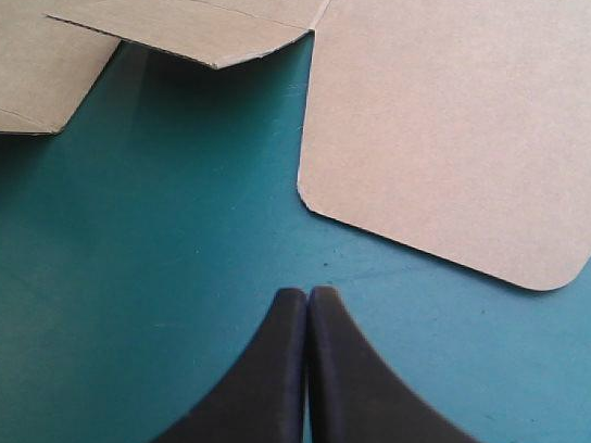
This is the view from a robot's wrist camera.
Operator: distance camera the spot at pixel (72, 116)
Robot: 0.268m
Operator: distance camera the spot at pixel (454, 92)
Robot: 0.256m
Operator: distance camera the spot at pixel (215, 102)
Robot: 0.265m
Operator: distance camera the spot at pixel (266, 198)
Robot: 0.245m
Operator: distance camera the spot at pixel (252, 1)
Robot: 0.283m
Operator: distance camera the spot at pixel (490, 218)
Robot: 0.233m
